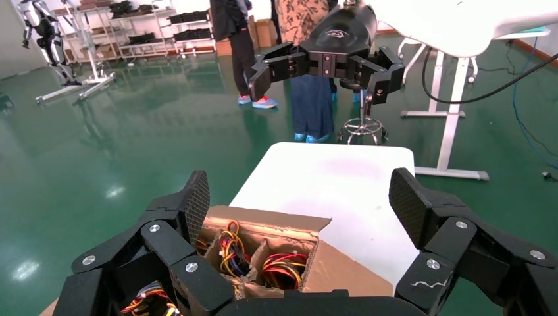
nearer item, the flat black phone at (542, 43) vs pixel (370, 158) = not in this picture
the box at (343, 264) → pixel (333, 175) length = 487 millimeters
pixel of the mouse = not in this picture
